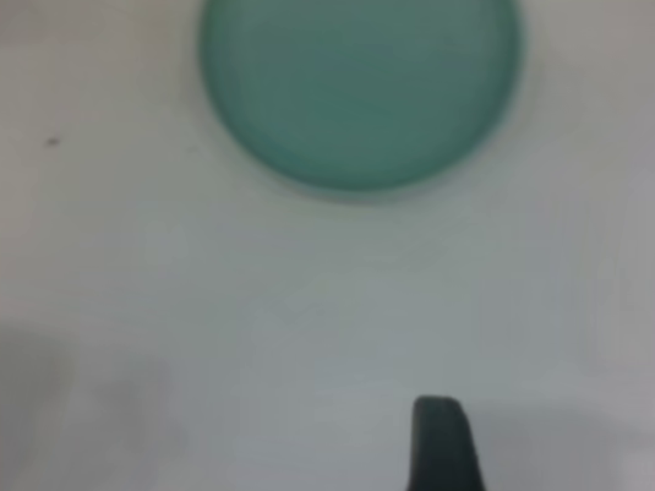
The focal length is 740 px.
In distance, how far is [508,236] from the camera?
0.45 meters

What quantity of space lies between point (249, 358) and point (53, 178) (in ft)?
0.58

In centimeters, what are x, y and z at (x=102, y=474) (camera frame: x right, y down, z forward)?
(-13.2, 13.5, 43.4)

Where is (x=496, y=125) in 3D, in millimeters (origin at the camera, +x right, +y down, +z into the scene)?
(105, -74, 470)

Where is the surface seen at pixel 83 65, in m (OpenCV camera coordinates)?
(-0.164, -0.121, 0.505)

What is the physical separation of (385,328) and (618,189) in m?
0.16

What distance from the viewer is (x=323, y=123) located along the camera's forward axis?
0.48 meters

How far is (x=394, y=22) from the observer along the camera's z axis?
1.617ft

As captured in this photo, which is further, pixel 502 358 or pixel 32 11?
pixel 32 11

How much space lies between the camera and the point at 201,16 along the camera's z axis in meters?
0.50

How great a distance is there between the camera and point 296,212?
46.7cm

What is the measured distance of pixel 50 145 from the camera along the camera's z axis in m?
0.49

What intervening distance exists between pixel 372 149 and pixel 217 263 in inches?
4.75

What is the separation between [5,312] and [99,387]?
3.12 inches

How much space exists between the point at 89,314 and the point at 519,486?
0.27 m

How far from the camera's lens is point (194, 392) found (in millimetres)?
442

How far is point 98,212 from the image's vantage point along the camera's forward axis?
47.7 cm

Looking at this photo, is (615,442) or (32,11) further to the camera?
(32,11)

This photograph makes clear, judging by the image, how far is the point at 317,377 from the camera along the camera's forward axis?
438 millimetres

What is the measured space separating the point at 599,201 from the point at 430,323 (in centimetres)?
12.5

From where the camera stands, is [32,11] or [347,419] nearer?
[347,419]
